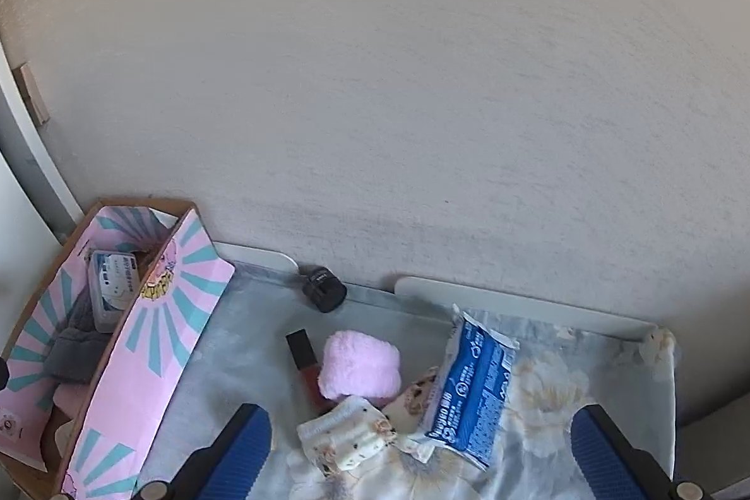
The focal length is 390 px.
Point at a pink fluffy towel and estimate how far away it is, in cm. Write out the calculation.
Location: (359, 365)
Edges: (359, 332), (359, 395)
Size in the image = 395 − 332 = 63 px
Physical size ≈ 4.9 cm
Depth = focal length × physical size ÷ size in the image = 390 × 4.9 ÷ 63 = 30.3 cm
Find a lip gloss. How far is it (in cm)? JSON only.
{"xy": [299, 345], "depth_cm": 34.2}
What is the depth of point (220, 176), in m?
0.29
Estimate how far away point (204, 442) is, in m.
0.30
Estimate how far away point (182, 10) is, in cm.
16.3
